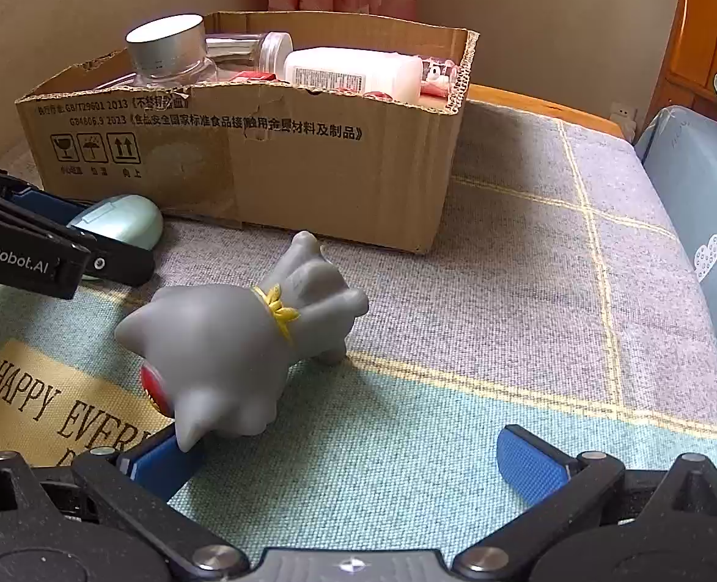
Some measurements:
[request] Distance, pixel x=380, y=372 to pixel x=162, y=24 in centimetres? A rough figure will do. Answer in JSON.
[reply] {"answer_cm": 20}
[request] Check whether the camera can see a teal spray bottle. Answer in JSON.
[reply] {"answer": false}
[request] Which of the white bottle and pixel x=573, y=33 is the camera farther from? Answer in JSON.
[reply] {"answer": "pixel x=573, y=33"}
